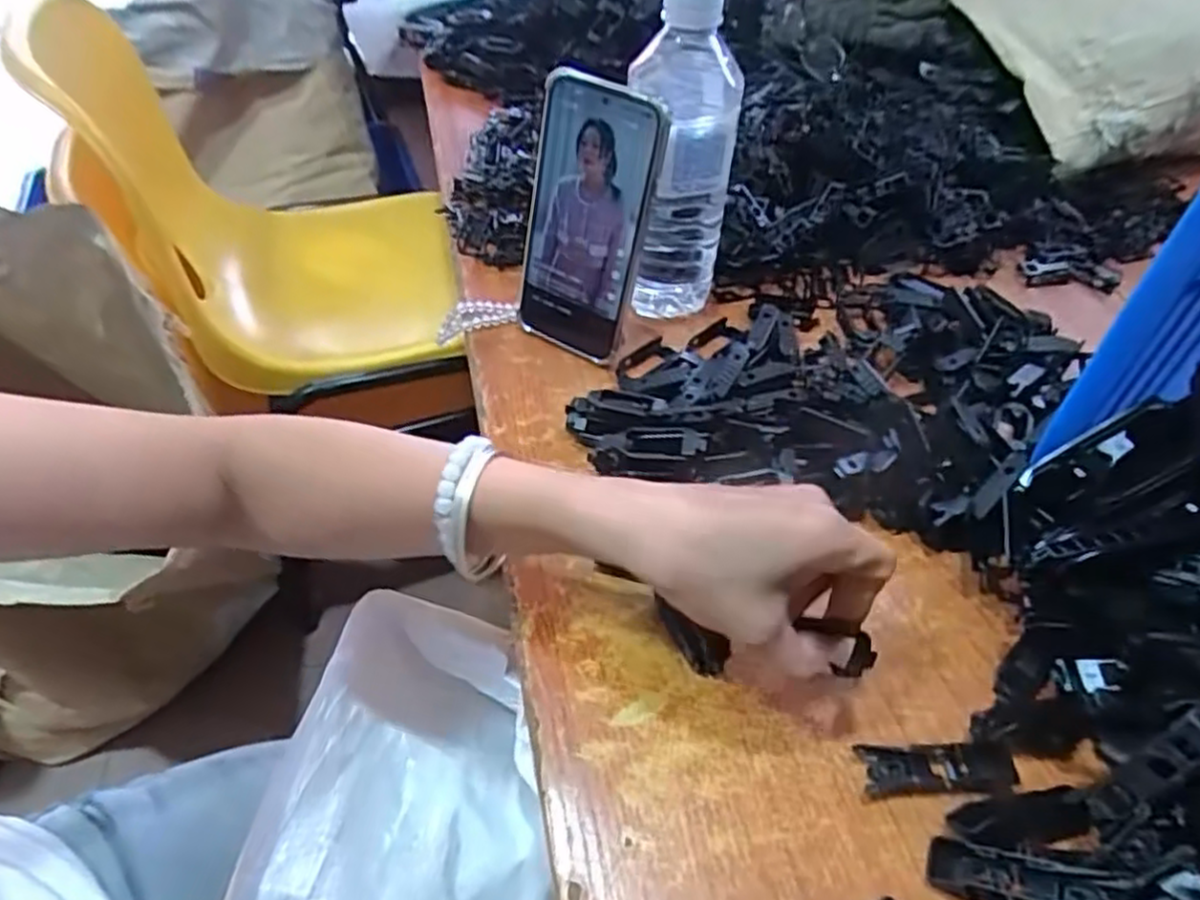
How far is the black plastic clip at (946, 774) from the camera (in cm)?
32.7
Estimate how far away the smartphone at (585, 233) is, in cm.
47.7
